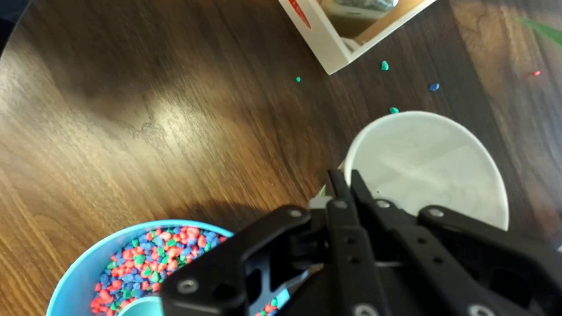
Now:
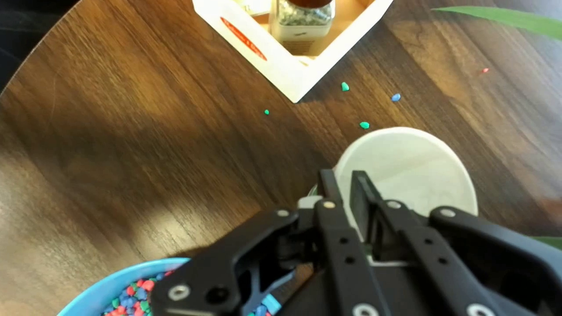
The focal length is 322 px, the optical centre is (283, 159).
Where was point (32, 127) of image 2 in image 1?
[58, 53]
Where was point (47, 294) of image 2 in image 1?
[71, 216]
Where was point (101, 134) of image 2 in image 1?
[127, 73]
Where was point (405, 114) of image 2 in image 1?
[437, 107]
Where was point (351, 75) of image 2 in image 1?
[395, 54]
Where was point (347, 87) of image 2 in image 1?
[386, 67]
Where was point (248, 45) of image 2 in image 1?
[294, 7]
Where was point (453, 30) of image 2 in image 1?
[519, 20]
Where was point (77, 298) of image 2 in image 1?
[103, 240]
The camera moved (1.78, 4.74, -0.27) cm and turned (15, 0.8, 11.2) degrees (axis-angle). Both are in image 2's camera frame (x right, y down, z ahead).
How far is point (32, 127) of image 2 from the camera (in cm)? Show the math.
In image 1: (58, 53)
Lens distortion: small
Corrected for the turn = (58, 53) rotated by (-15, -0.8, -11.2) degrees = (51, 184)
Shift in y = 184 - 127 = 57 px
Pixels from centre = 184 - 159 = 25 px
Depth = (focal length · move down - pixels from centre · move ahead) / shift = (322 · 4.74 - 25 · (-0.27)) / 57 = (1526.28 - (-6.75)) / 57 = 1533.03 / 57 = 26.9 cm
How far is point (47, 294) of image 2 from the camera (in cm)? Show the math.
In image 1: (71, 216)
Lens distortion: small
Corrected for the turn = (71, 216) rotated by (-15, -0.8, -11.2) degrees = (67, 357)
Shift in y = 357 - 294 = 63 px
Pixels from centre = 357 - 159 = 198 px
Depth = (focal length · move down - pixels from centre · move ahead) / shift = (322 · 4.74 - 198 · (-0.27)) / 63 = (1526.28 - (-53.46)) / 63 = 1579.74 / 63 = 25.1 cm
